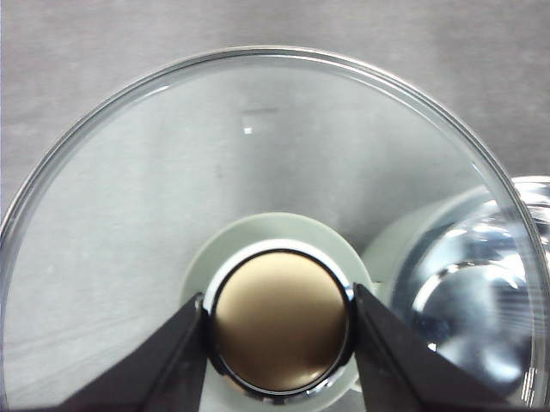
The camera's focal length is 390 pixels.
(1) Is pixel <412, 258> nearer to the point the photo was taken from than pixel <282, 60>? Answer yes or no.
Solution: No
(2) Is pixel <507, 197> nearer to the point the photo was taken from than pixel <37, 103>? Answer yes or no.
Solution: Yes
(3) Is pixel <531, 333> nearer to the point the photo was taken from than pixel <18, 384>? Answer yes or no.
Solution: Yes
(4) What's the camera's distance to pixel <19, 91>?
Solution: Approximately 42.9 cm
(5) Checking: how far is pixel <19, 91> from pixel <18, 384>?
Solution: Approximately 30.3 cm
